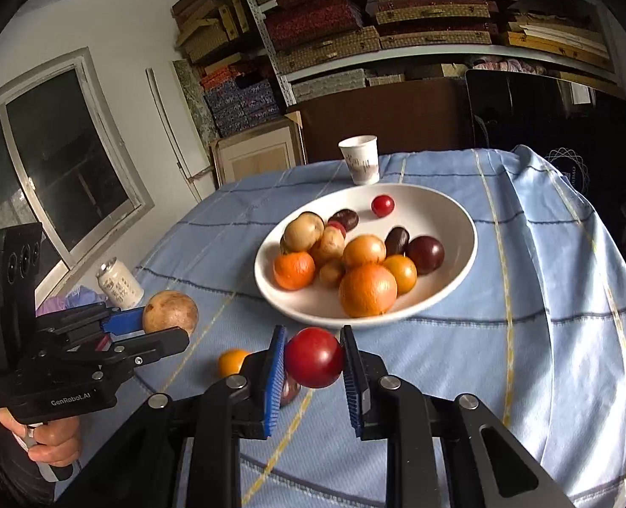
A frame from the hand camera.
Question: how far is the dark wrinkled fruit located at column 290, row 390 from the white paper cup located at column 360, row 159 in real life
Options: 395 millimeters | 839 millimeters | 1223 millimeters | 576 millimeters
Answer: 395 millimeters

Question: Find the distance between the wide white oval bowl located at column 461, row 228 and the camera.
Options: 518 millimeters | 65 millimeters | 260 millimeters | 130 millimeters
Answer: 260 millimeters

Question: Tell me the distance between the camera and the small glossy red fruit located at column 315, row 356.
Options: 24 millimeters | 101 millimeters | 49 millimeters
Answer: 101 millimeters

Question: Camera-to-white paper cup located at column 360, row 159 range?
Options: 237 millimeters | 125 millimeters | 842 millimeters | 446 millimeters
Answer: 446 millimeters

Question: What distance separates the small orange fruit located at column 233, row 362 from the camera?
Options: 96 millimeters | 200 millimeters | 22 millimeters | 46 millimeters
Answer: 200 millimeters

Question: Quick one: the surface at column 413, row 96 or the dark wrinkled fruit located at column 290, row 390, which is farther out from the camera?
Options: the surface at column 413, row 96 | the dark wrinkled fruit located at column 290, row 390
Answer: the surface at column 413, row 96

